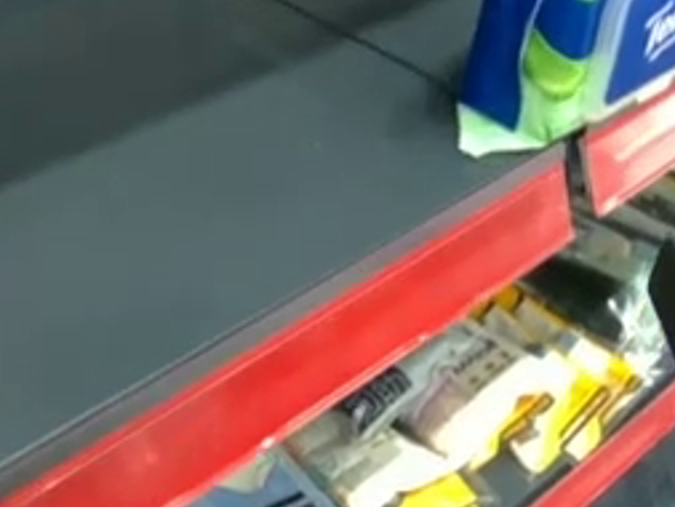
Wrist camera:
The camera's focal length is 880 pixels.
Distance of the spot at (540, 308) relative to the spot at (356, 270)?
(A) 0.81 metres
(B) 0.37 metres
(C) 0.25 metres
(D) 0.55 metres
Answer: D
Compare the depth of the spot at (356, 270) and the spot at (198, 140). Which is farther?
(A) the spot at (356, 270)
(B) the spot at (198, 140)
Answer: B
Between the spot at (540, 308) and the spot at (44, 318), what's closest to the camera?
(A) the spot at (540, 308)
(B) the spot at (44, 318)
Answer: B
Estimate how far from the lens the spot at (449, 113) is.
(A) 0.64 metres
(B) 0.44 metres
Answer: B
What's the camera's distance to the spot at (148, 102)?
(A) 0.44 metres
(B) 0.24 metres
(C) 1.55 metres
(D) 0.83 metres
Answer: A
